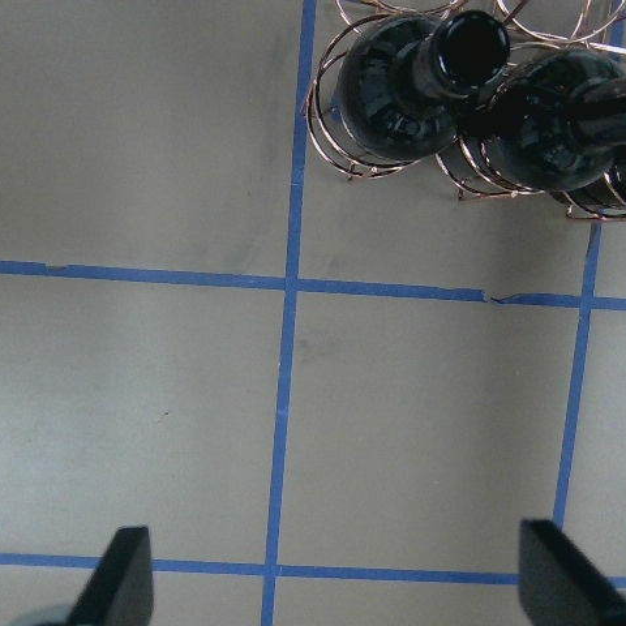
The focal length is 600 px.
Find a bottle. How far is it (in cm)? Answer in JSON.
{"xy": [560, 116], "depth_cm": 28.8}
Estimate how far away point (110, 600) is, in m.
0.112
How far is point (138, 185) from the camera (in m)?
0.458
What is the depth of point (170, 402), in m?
0.479
